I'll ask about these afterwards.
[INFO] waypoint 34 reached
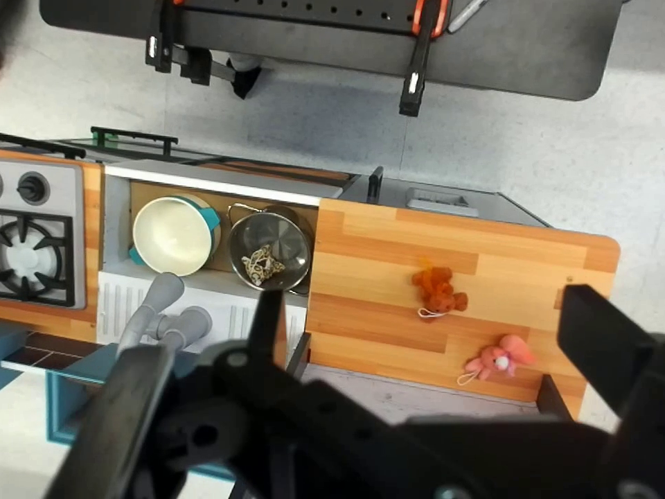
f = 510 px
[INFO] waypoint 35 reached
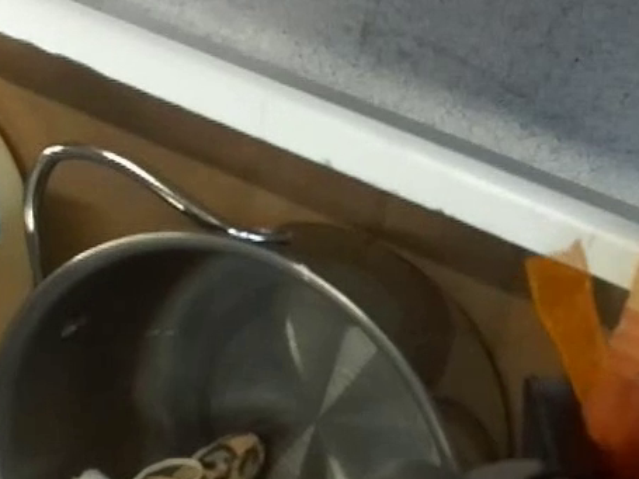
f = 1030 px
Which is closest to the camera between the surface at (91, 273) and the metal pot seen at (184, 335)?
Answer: That would be the surface at (91, 273).
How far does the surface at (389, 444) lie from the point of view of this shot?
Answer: Roughly 0.293 meters.
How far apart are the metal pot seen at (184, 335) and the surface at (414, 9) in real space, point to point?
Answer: About 0.543 meters, straight-line.
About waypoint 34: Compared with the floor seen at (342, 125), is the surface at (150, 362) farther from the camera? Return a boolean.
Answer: False
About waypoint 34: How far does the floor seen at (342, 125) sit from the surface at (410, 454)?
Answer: About 1.205 meters, straight-line.
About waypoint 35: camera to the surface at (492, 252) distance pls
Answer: The depth is 0.270 meters.
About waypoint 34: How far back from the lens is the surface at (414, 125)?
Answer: It's about 1.195 meters away.
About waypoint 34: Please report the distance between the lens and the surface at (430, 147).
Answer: Estimated at 1.197 meters.
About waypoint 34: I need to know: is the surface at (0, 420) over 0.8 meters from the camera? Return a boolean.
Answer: True
